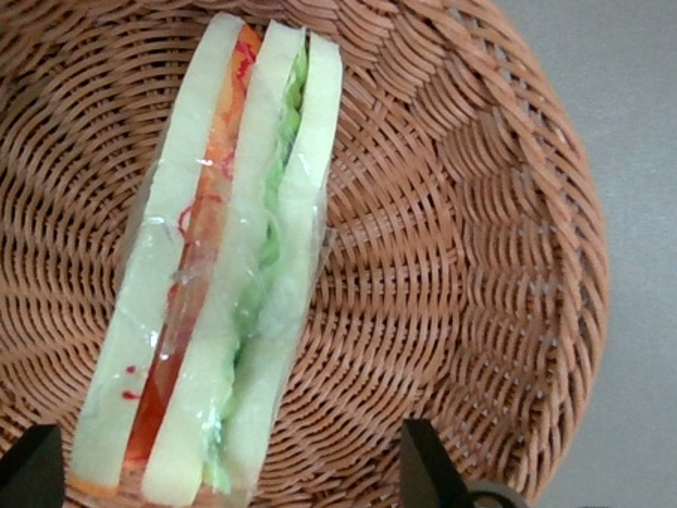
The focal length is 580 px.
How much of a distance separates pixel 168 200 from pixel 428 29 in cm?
9.4

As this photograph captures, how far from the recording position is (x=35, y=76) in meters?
0.219

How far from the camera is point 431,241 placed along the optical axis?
0.765 feet

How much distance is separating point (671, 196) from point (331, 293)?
14.7 cm

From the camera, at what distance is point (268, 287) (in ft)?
0.511

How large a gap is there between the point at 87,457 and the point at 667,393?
25.1cm

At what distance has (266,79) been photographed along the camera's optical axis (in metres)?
0.181

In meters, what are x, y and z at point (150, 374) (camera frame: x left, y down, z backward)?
(0.045, 0.029, -0.137)

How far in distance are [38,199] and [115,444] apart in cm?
14.1

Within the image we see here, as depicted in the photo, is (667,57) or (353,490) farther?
(353,490)

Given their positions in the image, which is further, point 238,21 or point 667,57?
point 667,57

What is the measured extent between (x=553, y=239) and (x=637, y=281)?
88 millimetres

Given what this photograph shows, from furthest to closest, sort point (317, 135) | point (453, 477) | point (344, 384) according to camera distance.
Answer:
point (344, 384), point (317, 135), point (453, 477)

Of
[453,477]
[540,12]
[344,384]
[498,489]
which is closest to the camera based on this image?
[453,477]

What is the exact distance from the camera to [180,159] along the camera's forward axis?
0.162m

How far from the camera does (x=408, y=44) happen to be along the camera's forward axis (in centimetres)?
18.9

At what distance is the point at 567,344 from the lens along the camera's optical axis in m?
0.198

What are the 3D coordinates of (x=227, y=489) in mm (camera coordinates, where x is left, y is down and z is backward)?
(26, 56, -138)

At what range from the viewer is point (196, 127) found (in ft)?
0.550

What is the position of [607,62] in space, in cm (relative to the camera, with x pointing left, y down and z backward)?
(-10.5, -7.5, -22.8)

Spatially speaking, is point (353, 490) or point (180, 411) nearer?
point (180, 411)

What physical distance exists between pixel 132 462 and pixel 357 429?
0.481 feet

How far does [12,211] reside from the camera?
0.233 m
